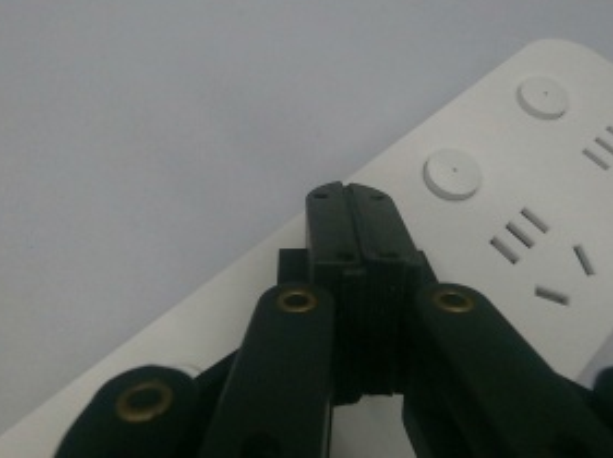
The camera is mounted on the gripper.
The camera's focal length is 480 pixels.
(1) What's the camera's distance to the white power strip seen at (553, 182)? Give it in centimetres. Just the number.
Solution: 12.3
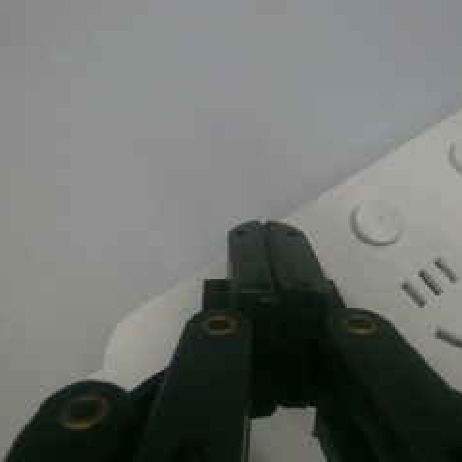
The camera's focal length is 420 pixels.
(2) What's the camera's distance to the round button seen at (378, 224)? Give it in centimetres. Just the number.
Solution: 12.2
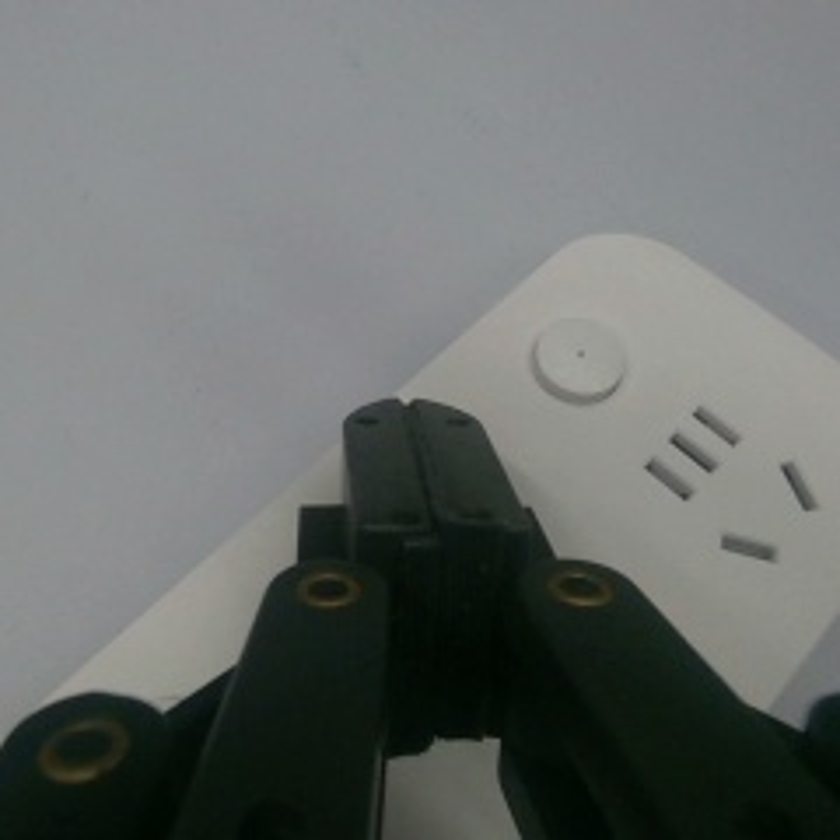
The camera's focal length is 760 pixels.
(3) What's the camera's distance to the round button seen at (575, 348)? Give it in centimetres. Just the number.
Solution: 12.1
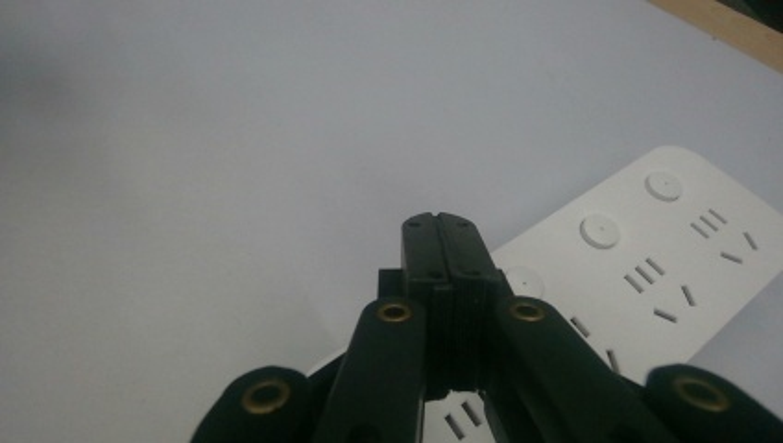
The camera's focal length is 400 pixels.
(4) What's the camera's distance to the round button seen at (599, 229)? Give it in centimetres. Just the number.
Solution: 15.5
